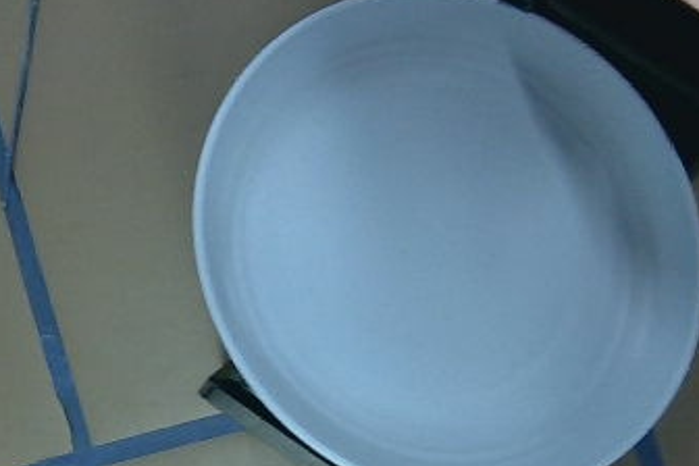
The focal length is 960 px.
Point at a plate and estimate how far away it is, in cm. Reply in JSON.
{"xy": [450, 261], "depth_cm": 40.5}
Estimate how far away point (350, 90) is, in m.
0.392
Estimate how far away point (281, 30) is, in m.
0.424
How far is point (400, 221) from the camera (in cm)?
40.5
